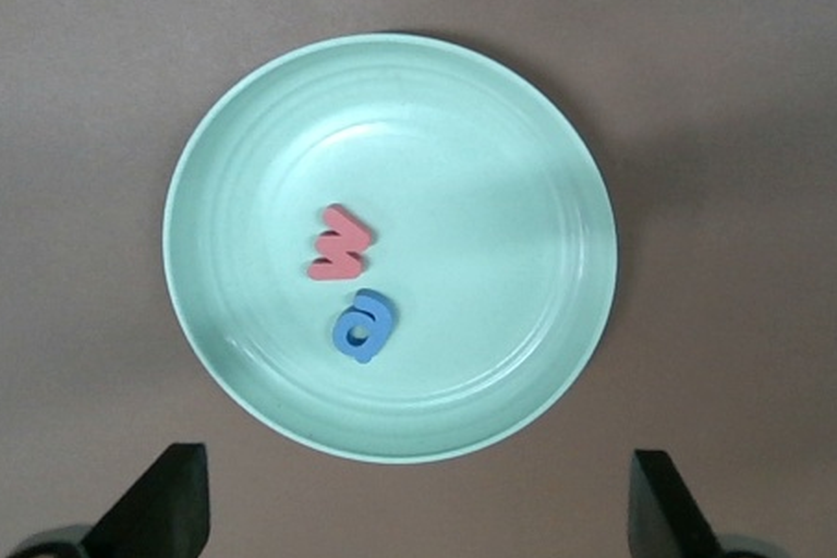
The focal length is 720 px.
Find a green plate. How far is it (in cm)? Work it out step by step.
Pixel: (473, 183)
Edges: (165, 247), (614, 247)
Size in pixels = 614 − 165 = 449 px
Physical size ≈ 19.7 cm
Depth = focal length × physical size ÷ size in pixels = 720 × 19.7 ÷ 449 = 31.6 cm
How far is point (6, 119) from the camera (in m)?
0.325
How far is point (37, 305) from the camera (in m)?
0.350
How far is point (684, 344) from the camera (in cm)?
35.2
